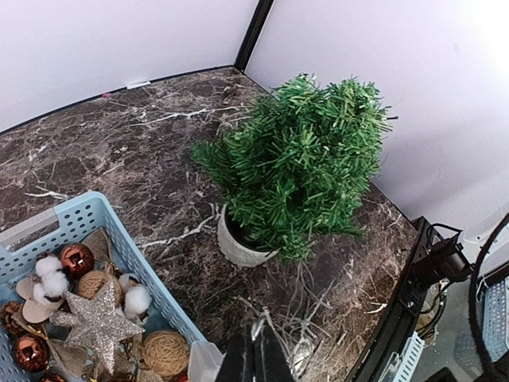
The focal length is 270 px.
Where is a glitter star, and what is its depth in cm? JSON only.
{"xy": [98, 329], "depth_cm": 22.5}
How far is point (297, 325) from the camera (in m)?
0.36
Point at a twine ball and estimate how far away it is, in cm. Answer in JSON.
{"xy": [167, 349], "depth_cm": 24.3}
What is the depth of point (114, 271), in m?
0.31
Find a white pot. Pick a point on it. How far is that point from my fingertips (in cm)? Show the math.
Where the fingertips would meet: at (254, 336), depth ≈ 9.2 cm
White pot: at (242, 256), depth ≈ 36.1 cm
Ahead = object depth − fingertip depth = 36.1 − 9.2 = 26.9 cm
Right of the fingertips ≈ -0.9 cm
Down from the fingertips ≈ 3.3 cm
Distance = √(ahead² + right² + down²) = √(26.9² + (-0.9)² + 3.3²) = 27.1 cm
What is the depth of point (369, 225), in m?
0.55
